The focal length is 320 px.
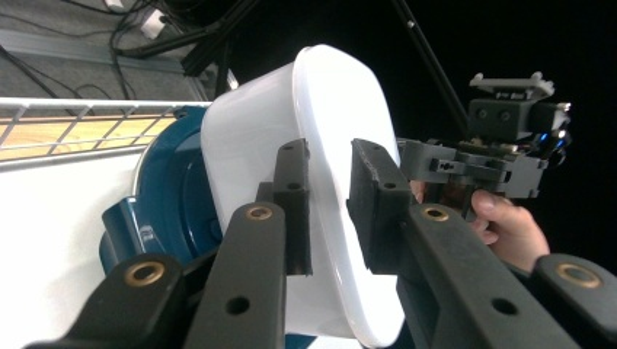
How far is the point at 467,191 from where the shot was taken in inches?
9.82

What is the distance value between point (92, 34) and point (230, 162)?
144.4 centimetres

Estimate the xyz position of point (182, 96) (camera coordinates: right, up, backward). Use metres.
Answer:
(-0.586, 0.363, -1.465)

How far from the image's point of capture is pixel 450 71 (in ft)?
3.625

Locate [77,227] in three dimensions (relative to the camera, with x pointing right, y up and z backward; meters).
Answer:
(-0.128, -0.029, -0.174)

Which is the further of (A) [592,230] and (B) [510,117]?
(A) [592,230]

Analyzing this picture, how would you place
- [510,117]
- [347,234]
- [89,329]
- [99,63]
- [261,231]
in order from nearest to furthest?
[89,329], [261,231], [347,234], [510,117], [99,63]

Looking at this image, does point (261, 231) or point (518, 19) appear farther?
point (518, 19)

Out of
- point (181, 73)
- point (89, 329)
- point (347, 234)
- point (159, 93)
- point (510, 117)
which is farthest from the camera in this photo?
point (181, 73)

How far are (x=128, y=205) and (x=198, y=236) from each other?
33 mm

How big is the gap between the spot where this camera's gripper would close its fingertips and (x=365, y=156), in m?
0.015

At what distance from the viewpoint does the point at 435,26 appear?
1099 mm

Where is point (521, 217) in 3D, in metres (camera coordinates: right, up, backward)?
(0.174, -0.035, -0.257)

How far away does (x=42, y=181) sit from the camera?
0.171m

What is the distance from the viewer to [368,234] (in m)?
0.087

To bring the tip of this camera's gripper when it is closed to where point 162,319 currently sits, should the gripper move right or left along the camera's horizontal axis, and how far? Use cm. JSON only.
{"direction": "left", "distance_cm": 2.8}

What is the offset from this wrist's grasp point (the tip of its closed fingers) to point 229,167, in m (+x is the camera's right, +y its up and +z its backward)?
(-0.044, -0.001, -0.047)

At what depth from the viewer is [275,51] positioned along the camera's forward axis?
1406 mm

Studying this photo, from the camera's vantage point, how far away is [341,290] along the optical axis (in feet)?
0.401

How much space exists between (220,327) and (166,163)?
0.420ft

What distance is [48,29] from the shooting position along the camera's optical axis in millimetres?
1095

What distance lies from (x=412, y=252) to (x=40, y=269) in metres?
0.177

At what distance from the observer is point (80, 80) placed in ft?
3.596

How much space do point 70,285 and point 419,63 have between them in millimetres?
1213

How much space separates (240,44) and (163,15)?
14.65 inches

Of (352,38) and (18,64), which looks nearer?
(18,64)

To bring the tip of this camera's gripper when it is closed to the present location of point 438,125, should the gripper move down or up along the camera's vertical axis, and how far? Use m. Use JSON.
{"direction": "up", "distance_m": 0.177}
